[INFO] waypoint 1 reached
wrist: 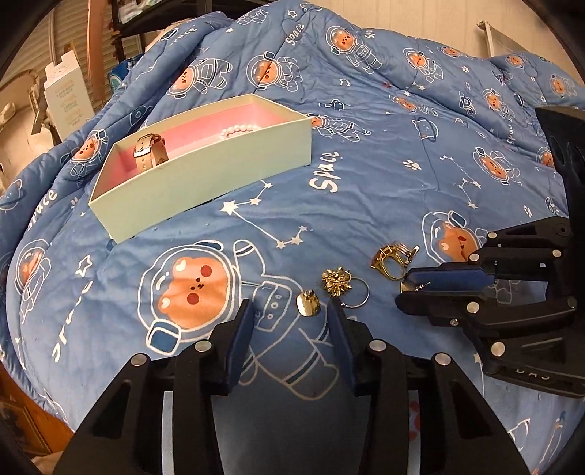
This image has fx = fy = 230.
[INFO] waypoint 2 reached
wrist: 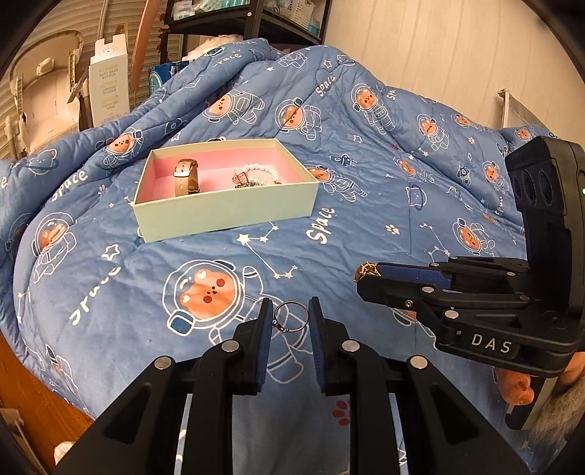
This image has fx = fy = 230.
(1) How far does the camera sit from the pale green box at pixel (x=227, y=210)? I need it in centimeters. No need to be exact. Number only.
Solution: 22
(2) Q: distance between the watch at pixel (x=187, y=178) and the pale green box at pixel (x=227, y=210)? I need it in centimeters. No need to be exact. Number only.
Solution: 6
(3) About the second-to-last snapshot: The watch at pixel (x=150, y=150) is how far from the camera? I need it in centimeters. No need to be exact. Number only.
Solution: 16
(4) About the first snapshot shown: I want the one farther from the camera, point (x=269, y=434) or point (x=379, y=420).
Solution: point (x=269, y=434)
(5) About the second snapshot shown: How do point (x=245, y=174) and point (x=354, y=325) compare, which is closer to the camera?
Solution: point (x=354, y=325)
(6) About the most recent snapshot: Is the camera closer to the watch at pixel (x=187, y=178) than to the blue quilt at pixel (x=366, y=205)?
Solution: yep
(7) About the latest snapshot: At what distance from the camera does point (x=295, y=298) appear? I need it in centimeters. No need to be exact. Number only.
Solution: 19
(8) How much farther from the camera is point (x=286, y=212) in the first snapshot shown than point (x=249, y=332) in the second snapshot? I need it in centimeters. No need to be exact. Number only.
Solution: 7
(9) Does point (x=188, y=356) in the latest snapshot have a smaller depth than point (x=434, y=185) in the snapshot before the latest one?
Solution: yep
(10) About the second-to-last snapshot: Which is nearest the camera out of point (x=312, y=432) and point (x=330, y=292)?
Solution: point (x=312, y=432)
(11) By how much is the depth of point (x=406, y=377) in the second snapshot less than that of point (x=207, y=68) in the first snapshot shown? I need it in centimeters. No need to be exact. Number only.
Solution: 20
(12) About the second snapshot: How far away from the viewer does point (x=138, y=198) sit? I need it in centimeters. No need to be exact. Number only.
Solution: 18
